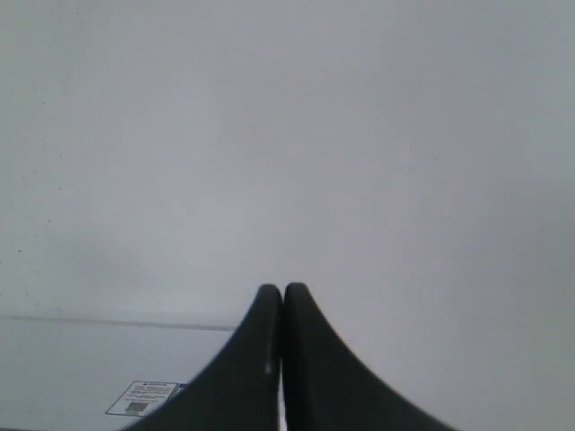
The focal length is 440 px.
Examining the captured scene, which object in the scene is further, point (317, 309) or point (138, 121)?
point (138, 121)

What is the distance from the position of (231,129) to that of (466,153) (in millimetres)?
310

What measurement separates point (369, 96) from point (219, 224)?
0.873 feet

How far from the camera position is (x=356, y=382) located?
2.84 inches

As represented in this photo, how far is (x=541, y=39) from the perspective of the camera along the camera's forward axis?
0.554 metres

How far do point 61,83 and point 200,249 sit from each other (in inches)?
11.83

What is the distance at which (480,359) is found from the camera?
1.961 feet

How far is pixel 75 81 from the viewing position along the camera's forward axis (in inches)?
24.31

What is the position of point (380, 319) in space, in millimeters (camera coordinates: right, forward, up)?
(130, 610, -168)

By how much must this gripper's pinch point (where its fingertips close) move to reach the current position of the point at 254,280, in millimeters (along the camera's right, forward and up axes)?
(-43, 501, -86)

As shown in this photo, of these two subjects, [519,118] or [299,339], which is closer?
[299,339]

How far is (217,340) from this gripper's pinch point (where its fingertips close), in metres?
0.477

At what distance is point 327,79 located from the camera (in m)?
0.583

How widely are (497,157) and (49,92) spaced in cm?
60.9

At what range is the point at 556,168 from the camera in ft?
1.850

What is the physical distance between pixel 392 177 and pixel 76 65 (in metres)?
0.457

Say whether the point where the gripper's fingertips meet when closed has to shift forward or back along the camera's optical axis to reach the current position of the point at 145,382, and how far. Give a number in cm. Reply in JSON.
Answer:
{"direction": "forward", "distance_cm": 31.9}

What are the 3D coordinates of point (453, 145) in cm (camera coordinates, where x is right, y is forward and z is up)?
(21.6, 57.4, 6.7)

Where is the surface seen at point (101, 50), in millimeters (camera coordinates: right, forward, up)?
(-253, 610, 200)

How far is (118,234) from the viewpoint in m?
0.634

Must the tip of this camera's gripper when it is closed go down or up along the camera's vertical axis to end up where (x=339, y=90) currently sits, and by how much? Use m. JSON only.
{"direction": "up", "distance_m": 0.172}

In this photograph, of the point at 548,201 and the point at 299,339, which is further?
the point at 548,201

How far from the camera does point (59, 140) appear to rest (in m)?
0.628

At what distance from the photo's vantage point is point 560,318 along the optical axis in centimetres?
58.8

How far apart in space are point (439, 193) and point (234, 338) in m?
0.539
